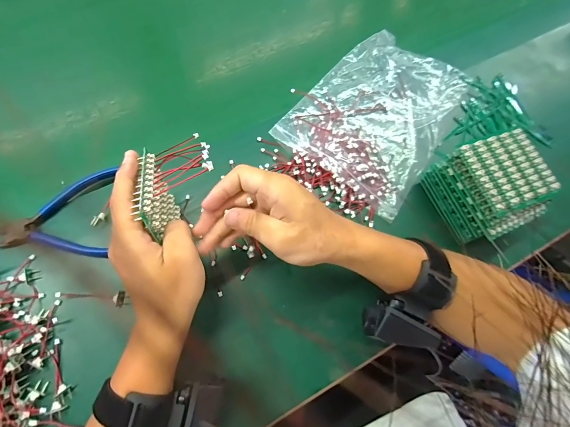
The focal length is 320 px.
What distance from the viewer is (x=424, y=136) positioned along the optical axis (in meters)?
0.413

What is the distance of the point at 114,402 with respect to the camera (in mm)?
239

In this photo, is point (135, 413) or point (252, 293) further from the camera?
point (252, 293)

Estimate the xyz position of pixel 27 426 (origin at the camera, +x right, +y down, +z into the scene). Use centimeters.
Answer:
(-22.2, 18.3, 27.4)

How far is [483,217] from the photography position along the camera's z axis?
0.337 meters

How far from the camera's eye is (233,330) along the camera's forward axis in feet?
1.068

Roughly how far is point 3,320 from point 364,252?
0.340 metres

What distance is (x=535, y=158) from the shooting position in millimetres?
345

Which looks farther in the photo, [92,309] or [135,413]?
[92,309]

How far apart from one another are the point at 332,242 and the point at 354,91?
25.3 cm

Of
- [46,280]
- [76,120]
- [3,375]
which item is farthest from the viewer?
[76,120]

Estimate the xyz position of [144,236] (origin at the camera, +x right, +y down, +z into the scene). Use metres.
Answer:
(-0.109, 0.018, 0.247)

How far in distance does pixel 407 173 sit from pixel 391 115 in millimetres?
82

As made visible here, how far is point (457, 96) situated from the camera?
0.446 meters

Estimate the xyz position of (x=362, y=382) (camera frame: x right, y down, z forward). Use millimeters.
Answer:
(110, 241, 472)

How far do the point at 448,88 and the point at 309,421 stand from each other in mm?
508

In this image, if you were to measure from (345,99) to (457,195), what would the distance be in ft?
0.598

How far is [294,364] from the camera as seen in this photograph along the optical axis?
0.325 m

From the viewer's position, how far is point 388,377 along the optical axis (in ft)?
1.508

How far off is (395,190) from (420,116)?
0.370 ft

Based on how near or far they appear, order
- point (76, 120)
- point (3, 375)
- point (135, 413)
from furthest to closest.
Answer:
point (76, 120) > point (3, 375) > point (135, 413)

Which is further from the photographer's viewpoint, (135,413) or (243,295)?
(243,295)

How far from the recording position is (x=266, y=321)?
0.334 metres
